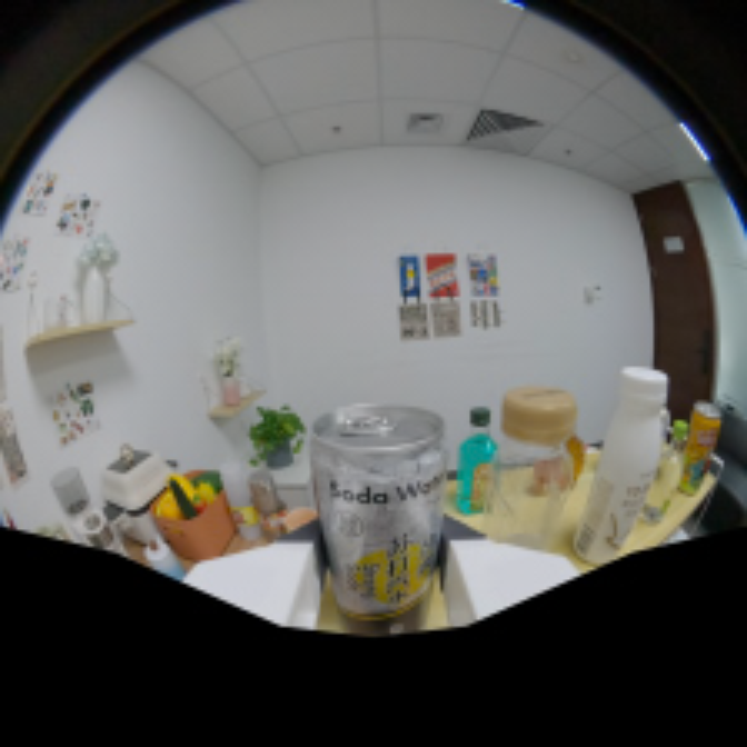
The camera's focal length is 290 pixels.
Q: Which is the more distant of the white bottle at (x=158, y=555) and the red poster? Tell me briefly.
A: Looks like the red poster.
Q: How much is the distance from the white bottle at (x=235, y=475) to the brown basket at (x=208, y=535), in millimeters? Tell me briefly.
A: 167 mm
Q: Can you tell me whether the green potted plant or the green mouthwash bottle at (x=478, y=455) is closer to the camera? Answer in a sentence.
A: That's the green mouthwash bottle.
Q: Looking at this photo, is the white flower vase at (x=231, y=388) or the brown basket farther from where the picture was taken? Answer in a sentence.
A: The farther one is the white flower vase.
